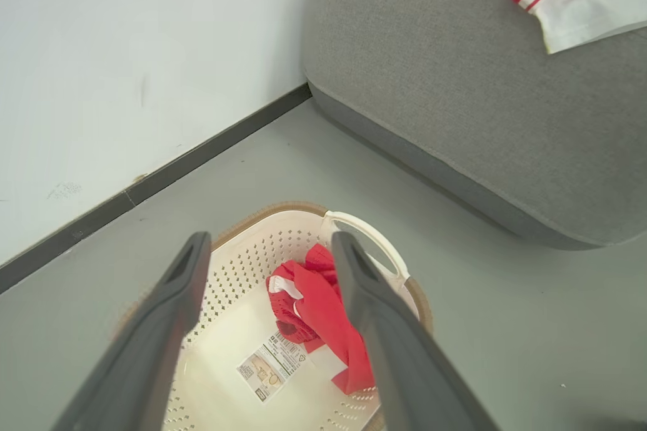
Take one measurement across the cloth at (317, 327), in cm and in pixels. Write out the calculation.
Actual size ≈ 16.4 cm
Edges: (293, 260), (340, 389)
Apparent size = sqrt((340 - 293)^2 + (389 - 260)^2) = 137 px
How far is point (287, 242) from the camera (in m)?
0.417
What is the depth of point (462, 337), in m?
0.427
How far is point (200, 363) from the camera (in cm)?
40.7
